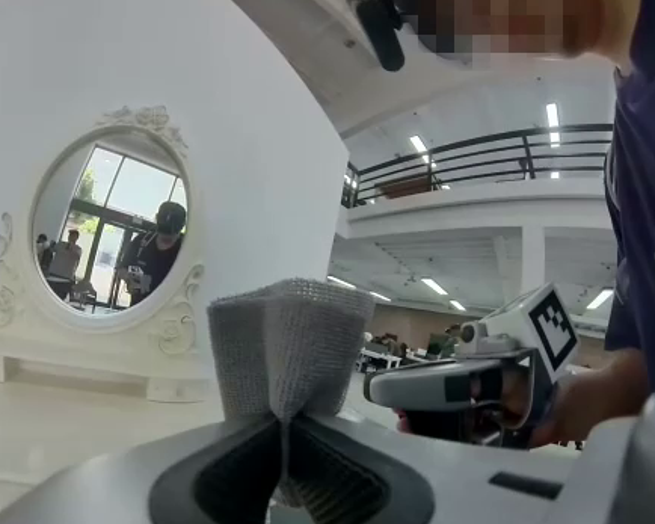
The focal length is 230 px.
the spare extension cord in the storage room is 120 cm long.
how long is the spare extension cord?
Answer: the spare extension cord is 120 cm long.
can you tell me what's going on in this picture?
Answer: a gripper is holding a folded grey cloth near a white ornate mirror, while a person holds another device with a black and white marker on it in a big bright hall.
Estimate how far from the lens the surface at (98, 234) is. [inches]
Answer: 17.8 inches
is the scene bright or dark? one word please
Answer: bright
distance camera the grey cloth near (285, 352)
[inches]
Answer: 3.8 inches
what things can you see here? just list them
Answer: grey cloth, gripper jaws, oval mirror, handheld device, person, railing
